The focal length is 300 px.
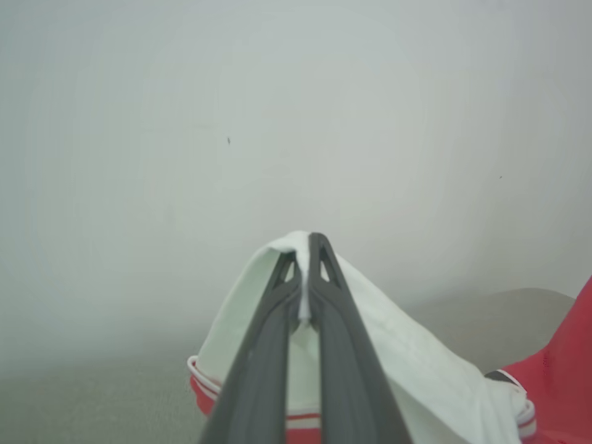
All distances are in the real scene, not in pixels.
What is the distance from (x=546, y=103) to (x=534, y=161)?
12.3cm

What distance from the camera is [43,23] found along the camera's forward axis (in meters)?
0.35

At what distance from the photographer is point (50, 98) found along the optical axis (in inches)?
14.61

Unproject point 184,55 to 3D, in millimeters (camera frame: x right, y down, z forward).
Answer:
(-147, -222, 403)

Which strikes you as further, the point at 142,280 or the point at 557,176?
the point at 557,176

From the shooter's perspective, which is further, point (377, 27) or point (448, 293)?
point (448, 293)

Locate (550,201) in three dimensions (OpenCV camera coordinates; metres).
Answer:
(0.642, -0.051, 0.716)

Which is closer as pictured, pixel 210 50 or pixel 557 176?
pixel 210 50

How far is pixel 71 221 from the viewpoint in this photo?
0.42 m

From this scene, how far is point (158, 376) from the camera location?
1.036 ft

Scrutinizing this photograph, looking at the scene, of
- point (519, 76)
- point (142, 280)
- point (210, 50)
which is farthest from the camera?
point (519, 76)

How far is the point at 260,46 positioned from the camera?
0.43 m

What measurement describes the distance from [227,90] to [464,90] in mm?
429

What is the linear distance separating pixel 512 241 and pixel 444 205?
261 mm

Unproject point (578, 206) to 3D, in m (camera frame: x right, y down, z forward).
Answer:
(0.762, -0.042, 0.758)

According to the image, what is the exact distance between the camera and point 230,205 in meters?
0.48

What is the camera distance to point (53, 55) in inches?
14.18

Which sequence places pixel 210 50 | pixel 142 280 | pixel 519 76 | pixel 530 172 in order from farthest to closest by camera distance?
pixel 530 172 > pixel 519 76 > pixel 142 280 > pixel 210 50

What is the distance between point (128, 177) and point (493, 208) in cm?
72.5

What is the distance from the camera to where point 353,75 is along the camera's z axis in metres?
0.48

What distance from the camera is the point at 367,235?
0.58 meters

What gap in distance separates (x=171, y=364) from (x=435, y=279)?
574mm

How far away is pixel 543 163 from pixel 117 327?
942 mm
